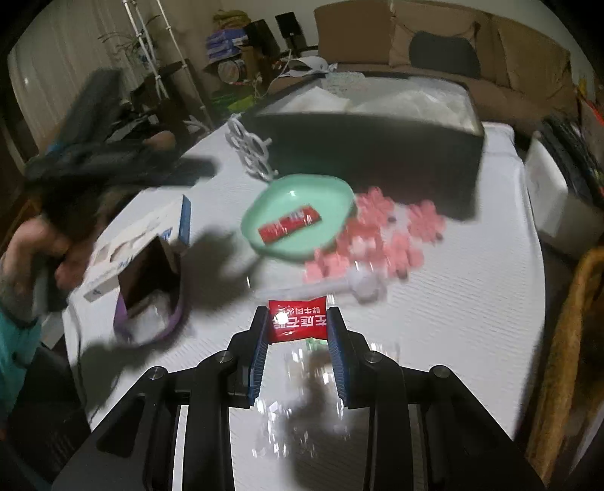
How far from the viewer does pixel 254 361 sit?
77 mm

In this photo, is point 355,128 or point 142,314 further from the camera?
point 355,128

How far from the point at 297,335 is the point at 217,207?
30.4 centimetres

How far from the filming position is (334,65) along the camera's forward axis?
0.954m

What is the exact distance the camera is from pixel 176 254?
1.007 ft

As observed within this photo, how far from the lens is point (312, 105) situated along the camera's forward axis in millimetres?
334

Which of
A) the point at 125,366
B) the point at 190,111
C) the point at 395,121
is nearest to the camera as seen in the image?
the point at 395,121

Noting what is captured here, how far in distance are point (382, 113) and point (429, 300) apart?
24.9 centimetres

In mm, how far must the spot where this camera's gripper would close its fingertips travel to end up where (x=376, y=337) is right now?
92

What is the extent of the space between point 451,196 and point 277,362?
24.6cm

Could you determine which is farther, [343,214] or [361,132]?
[343,214]

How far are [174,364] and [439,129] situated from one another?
0.356m

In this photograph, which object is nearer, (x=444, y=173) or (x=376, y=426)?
(x=376, y=426)

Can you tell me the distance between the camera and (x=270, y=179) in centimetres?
35.0

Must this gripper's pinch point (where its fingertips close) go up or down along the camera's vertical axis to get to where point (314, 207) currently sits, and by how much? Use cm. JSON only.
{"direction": "up", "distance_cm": 9.1}

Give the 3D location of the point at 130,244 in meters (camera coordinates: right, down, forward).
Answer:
(-0.304, -0.011, 0.346)

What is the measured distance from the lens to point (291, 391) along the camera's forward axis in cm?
16.8

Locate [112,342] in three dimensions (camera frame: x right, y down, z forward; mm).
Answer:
(-267, 134, 238)

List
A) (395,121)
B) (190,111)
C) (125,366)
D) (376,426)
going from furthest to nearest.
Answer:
(190,111) → (125,366) → (395,121) → (376,426)

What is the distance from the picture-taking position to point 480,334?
5.82 inches

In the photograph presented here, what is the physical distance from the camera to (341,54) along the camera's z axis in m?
1.107

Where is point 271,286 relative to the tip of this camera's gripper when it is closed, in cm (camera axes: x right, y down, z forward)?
(-2.8, 0.1, 11.1)

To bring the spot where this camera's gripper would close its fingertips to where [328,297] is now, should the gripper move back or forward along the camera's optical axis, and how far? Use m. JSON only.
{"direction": "forward", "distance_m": 0.085}

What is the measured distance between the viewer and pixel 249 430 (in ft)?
0.495

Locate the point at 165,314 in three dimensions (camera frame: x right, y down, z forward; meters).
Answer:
(-0.137, 0.067, 0.208)

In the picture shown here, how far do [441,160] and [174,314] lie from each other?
32.1 centimetres

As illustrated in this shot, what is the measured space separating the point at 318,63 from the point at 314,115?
1.090m
